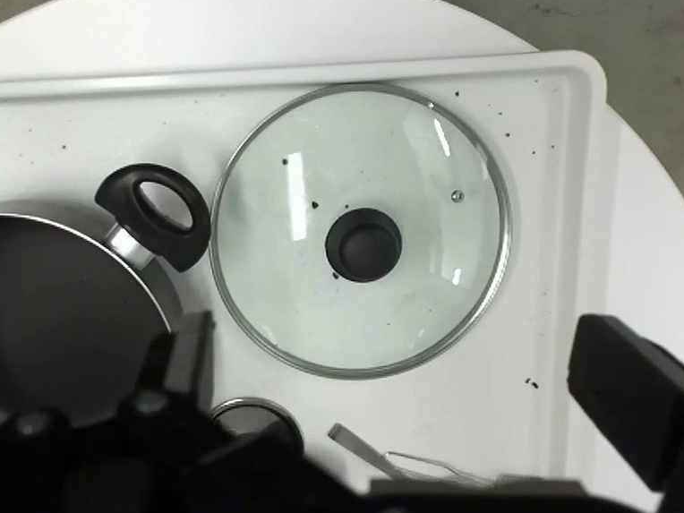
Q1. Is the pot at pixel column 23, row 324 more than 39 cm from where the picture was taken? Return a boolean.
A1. True

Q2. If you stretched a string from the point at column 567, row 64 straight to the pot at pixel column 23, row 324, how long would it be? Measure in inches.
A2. About 19.2 in

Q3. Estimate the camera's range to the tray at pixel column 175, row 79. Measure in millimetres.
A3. About 499 mm

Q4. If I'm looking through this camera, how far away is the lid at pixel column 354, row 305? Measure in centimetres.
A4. About 57.2 cm

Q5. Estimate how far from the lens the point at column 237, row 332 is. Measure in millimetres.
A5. About 568 mm

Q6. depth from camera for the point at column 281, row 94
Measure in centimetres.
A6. About 52.9 cm

